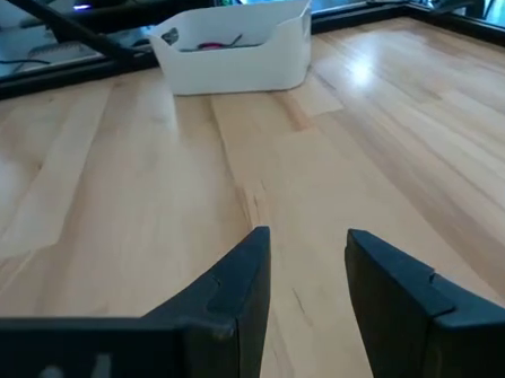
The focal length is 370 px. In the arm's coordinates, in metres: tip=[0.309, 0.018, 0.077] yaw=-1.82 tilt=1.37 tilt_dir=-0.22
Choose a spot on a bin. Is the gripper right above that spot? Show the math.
Bin: at (237, 49)
Spot straight below the gripper: below the picture
Gap right in the picture ≈ -0.059 m
Gap up in the picture ≈ 0.353 m
Picture right, in the arm's axes = (cos(yaw), sin(yaw)) = (cos(-1.82), sin(-1.82)) = (-0.247, -0.969)
Picture up, in the arm's axes = (-sin(yaw), cos(yaw)) = (0.969, -0.247)
Move = gap right × picture right + gap up × picture up = -0.059 × (-0.247, -0.969) + 0.353 × (0.969, -0.247) = (0.357, -0.030) m
Target = tip + move = (0.309, 0.018) + (0.357, -0.030) = (0.666, -0.012) m
Distance to move = √(0.357² + (-0.030)²) = 0.358 m
Lined up (within 0.02 m)? 0.358 ≥ 0.02, so no
